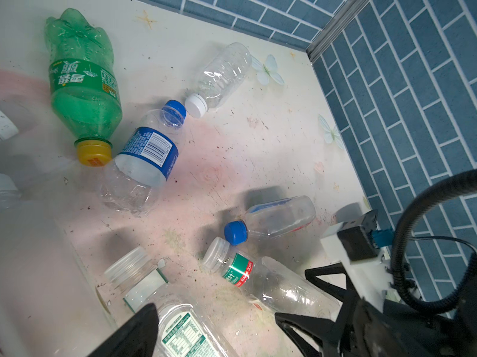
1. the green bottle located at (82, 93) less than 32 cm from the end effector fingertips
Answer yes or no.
Yes.
